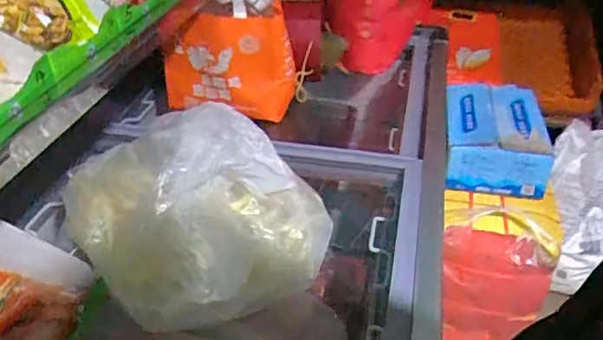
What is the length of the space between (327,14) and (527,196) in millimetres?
637

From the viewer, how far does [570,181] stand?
1730mm

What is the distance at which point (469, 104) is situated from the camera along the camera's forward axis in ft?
4.692

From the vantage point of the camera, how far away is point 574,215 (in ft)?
5.770

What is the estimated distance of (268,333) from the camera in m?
0.770

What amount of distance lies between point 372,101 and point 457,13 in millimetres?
669

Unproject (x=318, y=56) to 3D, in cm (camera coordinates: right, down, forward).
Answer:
(3.7, -24.9, 120.3)

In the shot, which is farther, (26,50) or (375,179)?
(375,179)

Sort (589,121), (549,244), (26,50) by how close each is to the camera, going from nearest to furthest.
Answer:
(26,50)
(549,244)
(589,121)

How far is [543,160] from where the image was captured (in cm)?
129.5

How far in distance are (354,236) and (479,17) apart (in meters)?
1.272

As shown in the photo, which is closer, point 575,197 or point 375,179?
point 375,179

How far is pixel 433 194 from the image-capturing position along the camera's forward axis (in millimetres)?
1341

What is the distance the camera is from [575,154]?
1740mm

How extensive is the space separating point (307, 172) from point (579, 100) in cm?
116.9

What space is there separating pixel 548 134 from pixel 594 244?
0.393 metres

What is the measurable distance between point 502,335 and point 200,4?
1.055 metres

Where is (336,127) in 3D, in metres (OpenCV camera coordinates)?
(0.110, -0.134, 1.712)

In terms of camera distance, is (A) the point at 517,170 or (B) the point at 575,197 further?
(B) the point at 575,197

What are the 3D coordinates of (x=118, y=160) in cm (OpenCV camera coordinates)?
(-26.5, -1.4, 79.0)

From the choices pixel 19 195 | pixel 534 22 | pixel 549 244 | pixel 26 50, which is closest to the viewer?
pixel 26 50

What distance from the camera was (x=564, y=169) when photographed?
1721 millimetres

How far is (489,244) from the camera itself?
1192mm
